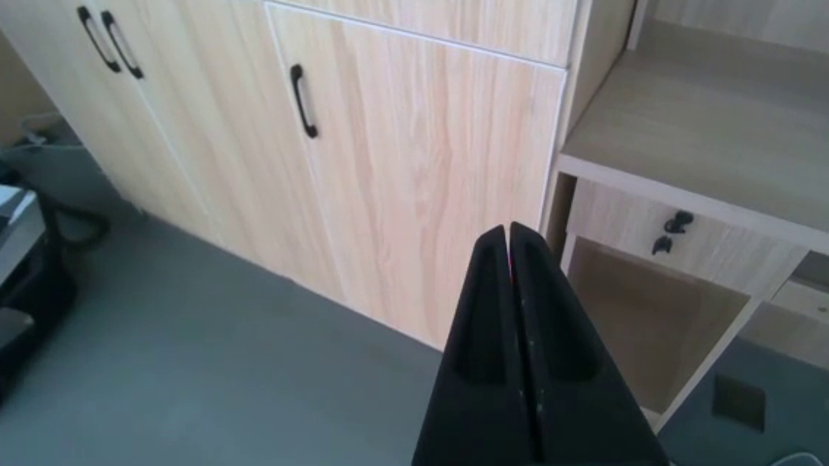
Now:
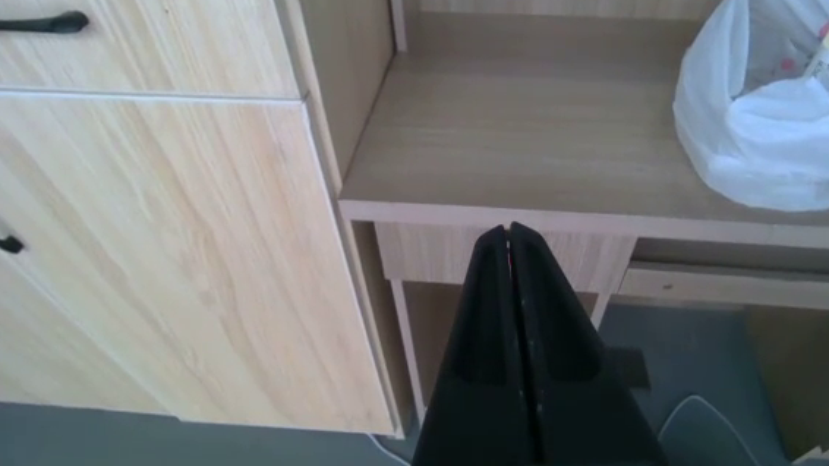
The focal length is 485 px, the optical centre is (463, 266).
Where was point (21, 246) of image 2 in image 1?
[316, 134]
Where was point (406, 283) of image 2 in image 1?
[579, 239]
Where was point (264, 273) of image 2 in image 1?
[474, 199]
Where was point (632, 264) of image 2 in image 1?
[792, 277]
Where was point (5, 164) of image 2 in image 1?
[338, 73]
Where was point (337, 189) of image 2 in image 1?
[560, 145]
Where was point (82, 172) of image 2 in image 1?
[384, 89]
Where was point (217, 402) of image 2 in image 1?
[384, 300]
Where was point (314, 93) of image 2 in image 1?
[574, 66]
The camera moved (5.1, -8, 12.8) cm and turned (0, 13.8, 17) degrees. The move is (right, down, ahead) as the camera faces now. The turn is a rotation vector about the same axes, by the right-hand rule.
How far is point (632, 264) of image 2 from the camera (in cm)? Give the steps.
In image 1: (792, 277)
Lens distortion: small
Without the rotation = (792, 277) rotated by (0, -13.8, -17) degrees = (635, 206)
Shift in y = 206 − 264 = -58 px
Pixels from centre = 206 − 266 = -60 px
Depth = (focal length × move down − pixels from centre × move ahead) ÷ shift = (485 × (-8) − (-60) × 12.8) ÷ (-58) = (-3880 − (-768)) ÷ (-58) = -3112 ÷ (-58) = 53.7 cm
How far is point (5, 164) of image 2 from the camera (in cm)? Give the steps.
In image 1: (338, 73)
Lens distortion: too large to triangulate
Depth ≈ 45.5 cm
